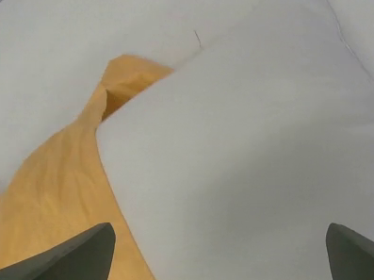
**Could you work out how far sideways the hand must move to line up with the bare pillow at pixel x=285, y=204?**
right 4.5 cm

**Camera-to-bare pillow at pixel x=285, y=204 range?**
24.4 cm

